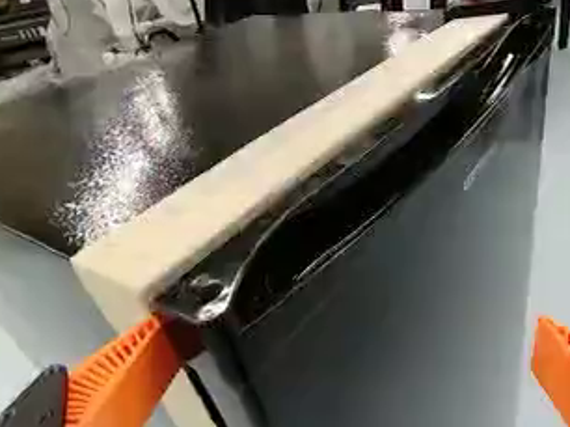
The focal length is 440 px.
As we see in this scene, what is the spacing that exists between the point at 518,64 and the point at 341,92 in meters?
0.158

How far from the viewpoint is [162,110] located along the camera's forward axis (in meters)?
0.352

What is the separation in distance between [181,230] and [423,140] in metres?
0.144

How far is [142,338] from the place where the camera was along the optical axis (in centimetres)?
16.6

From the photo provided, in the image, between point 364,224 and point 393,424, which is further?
point 393,424

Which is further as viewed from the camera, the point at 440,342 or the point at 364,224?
the point at 440,342

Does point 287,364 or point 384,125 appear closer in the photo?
point 287,364

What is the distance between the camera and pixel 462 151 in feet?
0.905

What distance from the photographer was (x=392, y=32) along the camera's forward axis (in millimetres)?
436

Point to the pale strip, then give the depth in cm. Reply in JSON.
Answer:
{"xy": [291, 161], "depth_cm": 23.2}

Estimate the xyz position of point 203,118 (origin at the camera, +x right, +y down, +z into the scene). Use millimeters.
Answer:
(-53, -65, 320)

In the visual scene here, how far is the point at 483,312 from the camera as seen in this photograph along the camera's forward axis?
413mm

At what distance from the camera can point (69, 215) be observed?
0.242 metres

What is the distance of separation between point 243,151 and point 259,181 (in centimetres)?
4.0

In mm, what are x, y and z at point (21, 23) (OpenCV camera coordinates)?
(-2417, -1771, 4658)

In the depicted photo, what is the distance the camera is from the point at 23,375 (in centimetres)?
134.8

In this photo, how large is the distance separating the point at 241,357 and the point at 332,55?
12.18 inches

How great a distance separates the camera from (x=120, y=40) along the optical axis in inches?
93.18
